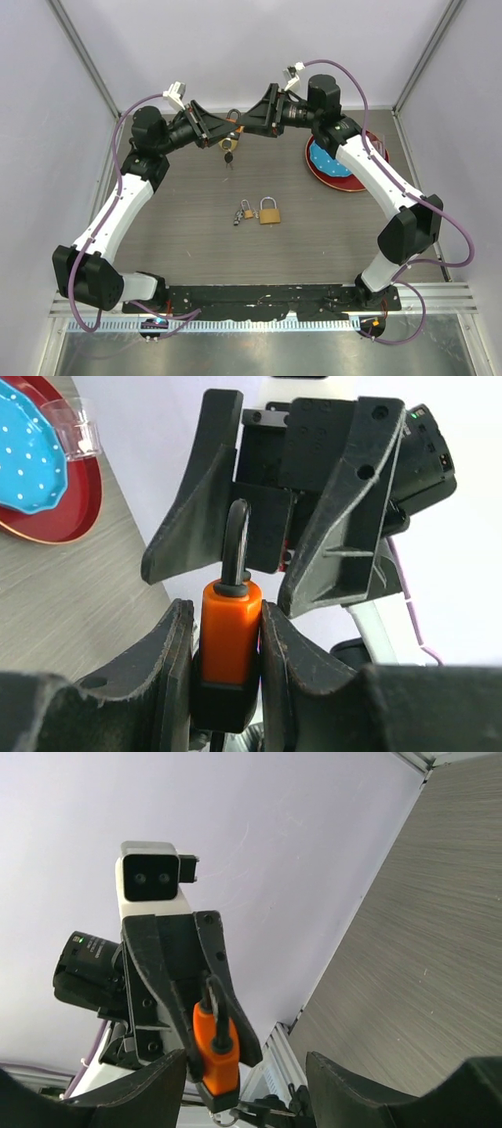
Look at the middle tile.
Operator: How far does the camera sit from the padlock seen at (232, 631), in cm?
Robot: Looks like 12.1 cm.
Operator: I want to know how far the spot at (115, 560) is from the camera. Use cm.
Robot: About 71.5 cm.
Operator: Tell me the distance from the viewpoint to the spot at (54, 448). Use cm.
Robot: Looks like 59.8 cm.
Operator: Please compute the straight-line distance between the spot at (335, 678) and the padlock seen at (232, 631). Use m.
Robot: About 0.052 m.
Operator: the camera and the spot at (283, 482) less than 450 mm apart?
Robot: Yep.
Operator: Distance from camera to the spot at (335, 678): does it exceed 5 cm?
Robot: Yep.
